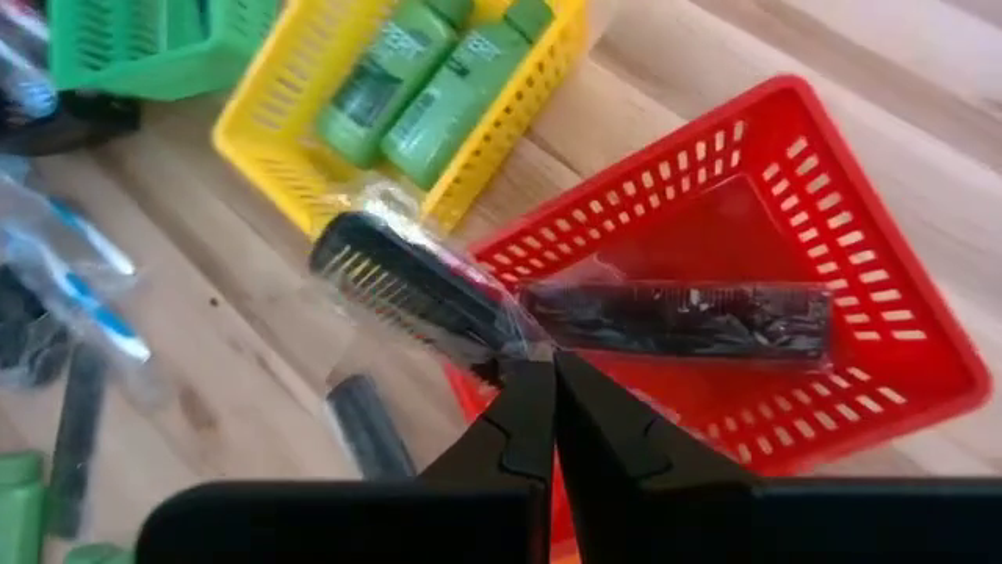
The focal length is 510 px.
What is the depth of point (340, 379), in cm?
28.1
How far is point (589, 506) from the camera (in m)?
0.075
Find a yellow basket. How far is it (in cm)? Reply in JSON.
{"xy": [324, 30], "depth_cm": 23.7}
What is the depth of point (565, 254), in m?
0.219
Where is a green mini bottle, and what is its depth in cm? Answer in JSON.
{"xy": [409, 52], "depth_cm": 23.4}
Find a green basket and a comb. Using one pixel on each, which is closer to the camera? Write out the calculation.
Green basket: pixel (173, 33), depth: about 29.2 cm
Comb: pixel (705, 320), depth: about 19.4 cm
Depths: 19.4 < 29.2
Closer: comb
